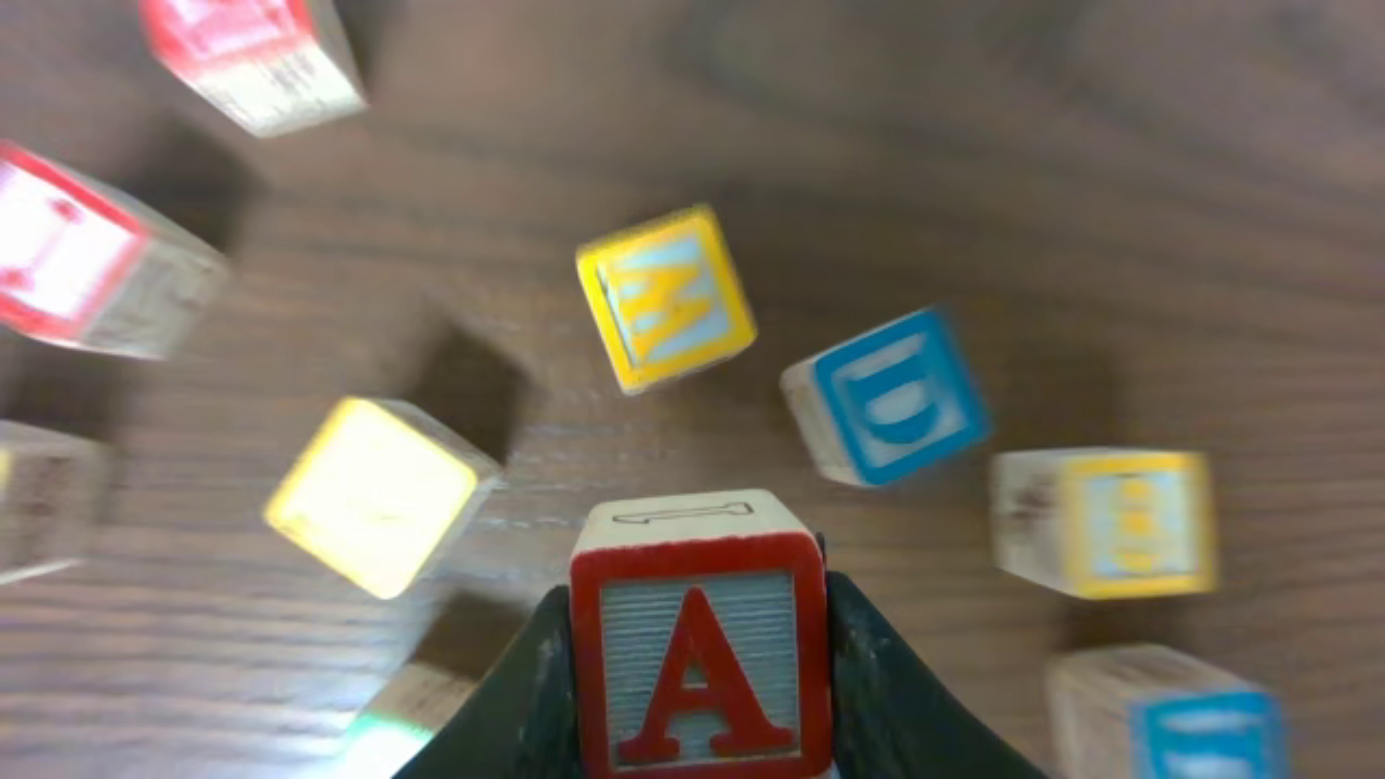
Estimate the yellow cube @ column 661, row 284's real width, not how big it looks in the image. (Unit: m)
About 0.030 metres
what's the real distance the red-framed cube @ column 700, row 585 to the plain cream wooden cube @ column 55, row 466
(Unit: m)
About 0.155 metres
Quick one: depth of the red-framed cube @ column 700, row 585 in m?
About 0.083 metres
